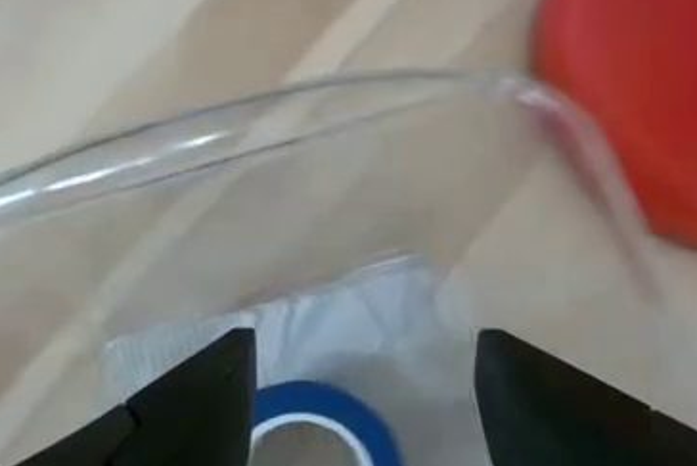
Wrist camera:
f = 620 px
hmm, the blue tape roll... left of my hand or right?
Left
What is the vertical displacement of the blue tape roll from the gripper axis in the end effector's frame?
Down: 55 mm
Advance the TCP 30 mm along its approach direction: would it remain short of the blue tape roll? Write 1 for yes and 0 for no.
1
